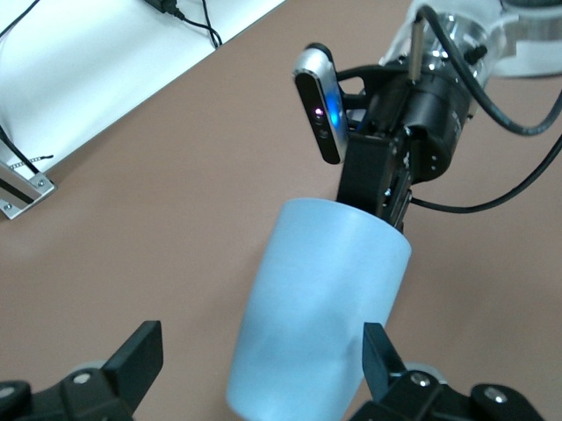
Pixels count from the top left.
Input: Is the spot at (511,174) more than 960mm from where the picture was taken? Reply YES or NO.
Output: NO
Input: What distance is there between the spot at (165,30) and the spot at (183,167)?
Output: The direct distance between the spot at (165,30) and the spot at (183,167) works out to 325mm.
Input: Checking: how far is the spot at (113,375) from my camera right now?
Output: Relative to the camera, the spot at (113,375) sits at a depth of 115mm.
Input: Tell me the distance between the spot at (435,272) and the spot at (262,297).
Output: As the crow flies, the spot at (435,272) to the spot at (262,297) is 498mm.
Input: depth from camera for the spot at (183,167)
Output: The z-distance from the camera to the spot at (183,167) is 596mm.
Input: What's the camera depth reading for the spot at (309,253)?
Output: The spot at (309,253) lies at roughly 160mm from the camera.
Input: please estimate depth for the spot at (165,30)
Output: From the lens, the spot at (165,30) is about 701mm away.
